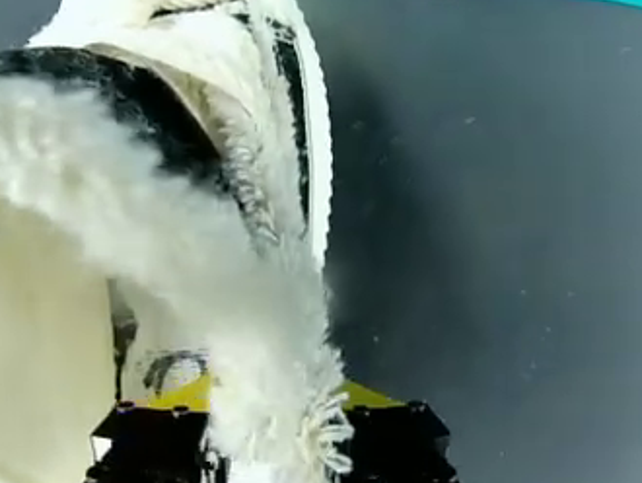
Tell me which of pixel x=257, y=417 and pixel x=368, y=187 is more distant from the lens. pixel x=368, y=187
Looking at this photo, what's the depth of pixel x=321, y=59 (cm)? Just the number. 15.7
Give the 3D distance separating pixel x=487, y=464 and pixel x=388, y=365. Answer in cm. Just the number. 7.5
